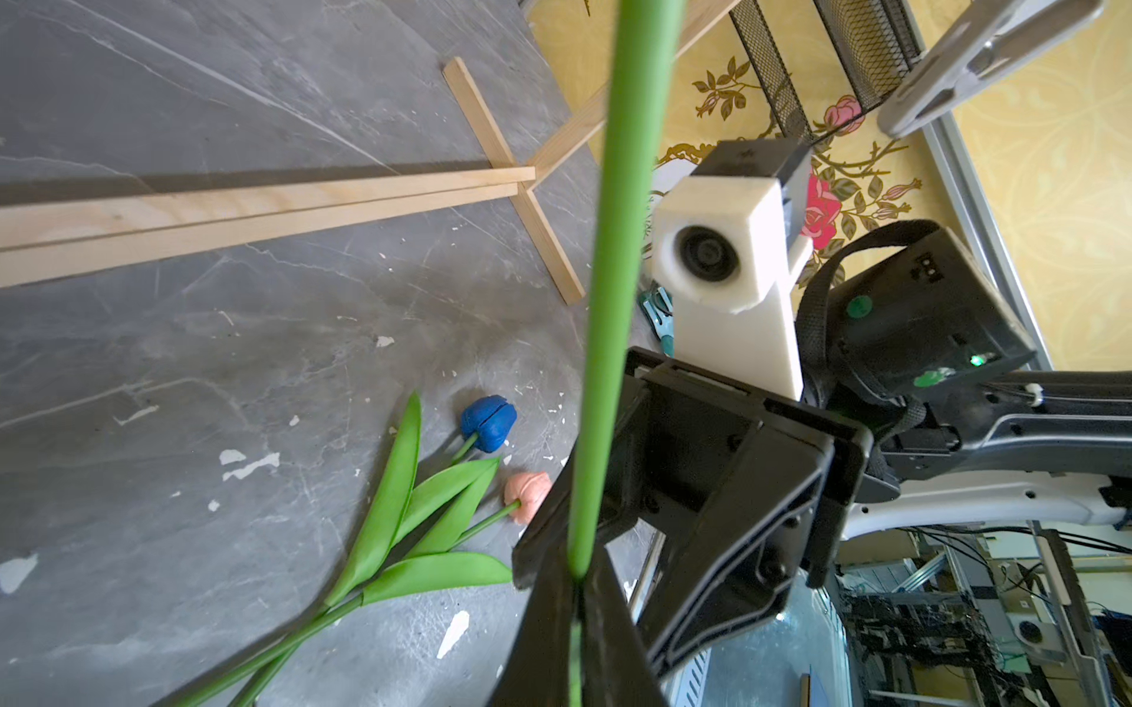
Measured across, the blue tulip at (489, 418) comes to 35 millimetres.
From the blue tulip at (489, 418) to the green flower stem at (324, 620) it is 136 millimetres.
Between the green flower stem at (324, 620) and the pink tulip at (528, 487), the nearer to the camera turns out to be the green flower stem.
